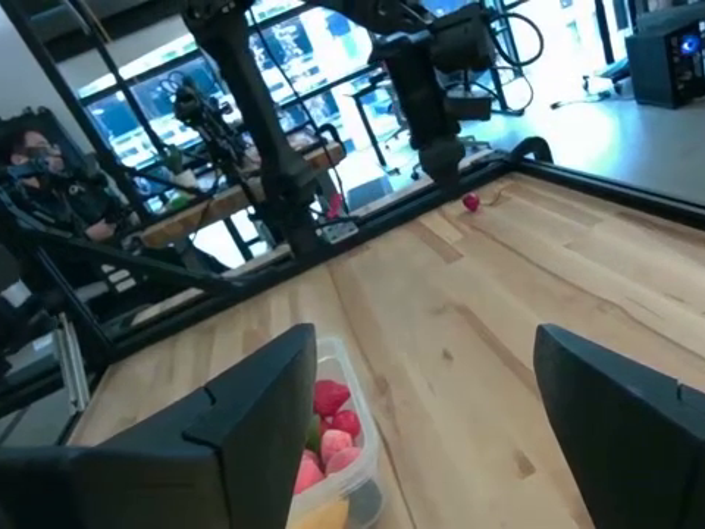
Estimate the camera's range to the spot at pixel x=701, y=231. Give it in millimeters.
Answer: It's 431 millimetres away.
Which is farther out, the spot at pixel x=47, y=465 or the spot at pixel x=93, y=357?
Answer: Looks like the spot at pixel x=93, y=357.
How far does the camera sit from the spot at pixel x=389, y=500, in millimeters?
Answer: I'd estimate 330 millimetres.
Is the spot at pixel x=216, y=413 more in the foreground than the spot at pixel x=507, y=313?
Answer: Yes.
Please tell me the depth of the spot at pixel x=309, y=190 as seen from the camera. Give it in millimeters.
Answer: Maybe 743 millimetres.
